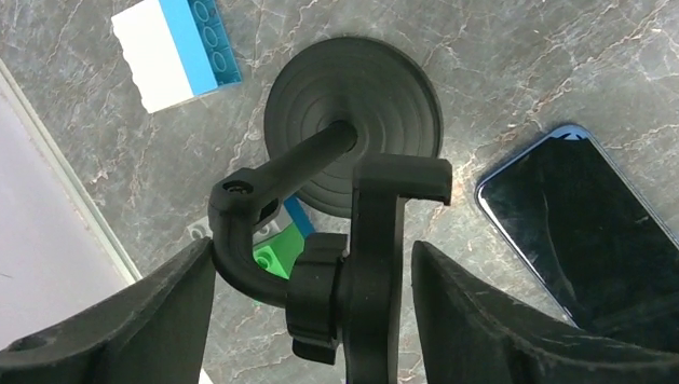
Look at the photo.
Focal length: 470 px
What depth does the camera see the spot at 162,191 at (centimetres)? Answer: 35.8 centimetres
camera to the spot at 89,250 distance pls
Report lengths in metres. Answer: 0.437 metres
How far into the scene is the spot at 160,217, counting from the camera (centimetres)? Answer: 36.7 centimetres
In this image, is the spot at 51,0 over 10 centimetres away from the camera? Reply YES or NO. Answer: YES
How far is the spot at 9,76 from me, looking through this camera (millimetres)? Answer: 392 millimetres
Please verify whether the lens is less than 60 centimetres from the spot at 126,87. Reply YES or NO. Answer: YES
